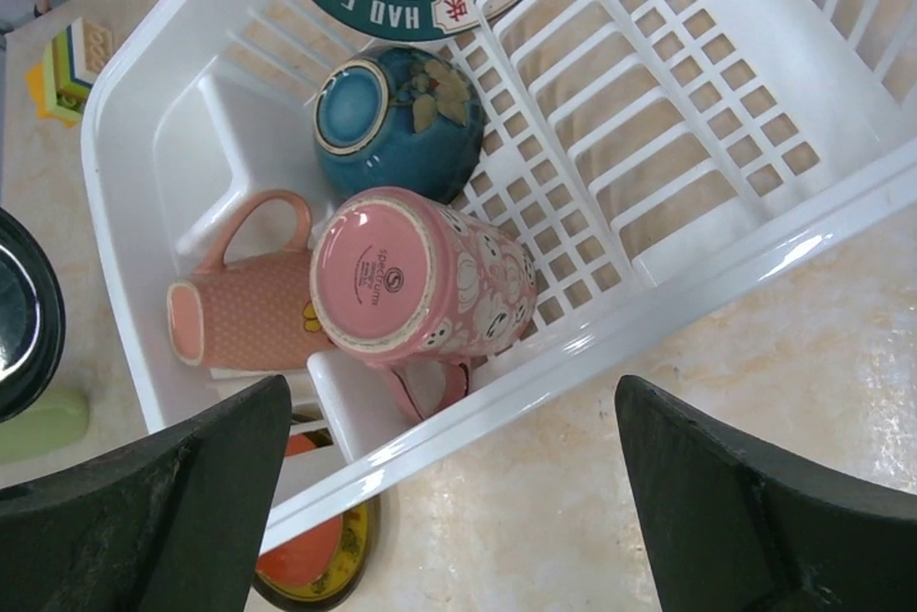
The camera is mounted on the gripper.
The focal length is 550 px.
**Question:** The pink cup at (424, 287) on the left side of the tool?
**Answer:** yes

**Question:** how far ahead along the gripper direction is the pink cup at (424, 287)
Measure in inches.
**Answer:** Looks like 3.6 in.

